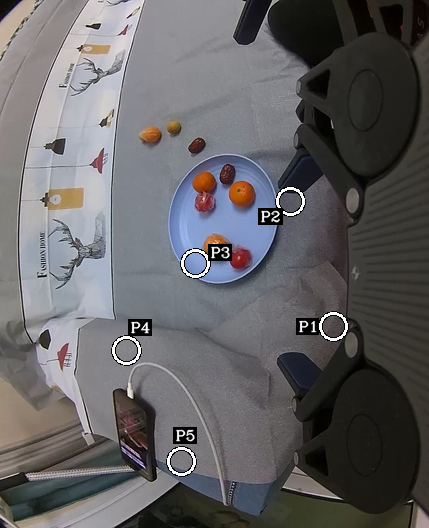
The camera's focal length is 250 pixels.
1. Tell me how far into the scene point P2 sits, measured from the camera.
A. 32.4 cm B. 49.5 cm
A.
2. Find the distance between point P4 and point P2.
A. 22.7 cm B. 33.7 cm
B.
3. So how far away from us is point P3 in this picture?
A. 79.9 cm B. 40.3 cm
B.
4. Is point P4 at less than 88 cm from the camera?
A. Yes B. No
A.
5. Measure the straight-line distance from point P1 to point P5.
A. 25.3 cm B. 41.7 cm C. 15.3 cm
A.
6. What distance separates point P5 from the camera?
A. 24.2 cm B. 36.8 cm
A.
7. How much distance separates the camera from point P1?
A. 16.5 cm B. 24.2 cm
B.
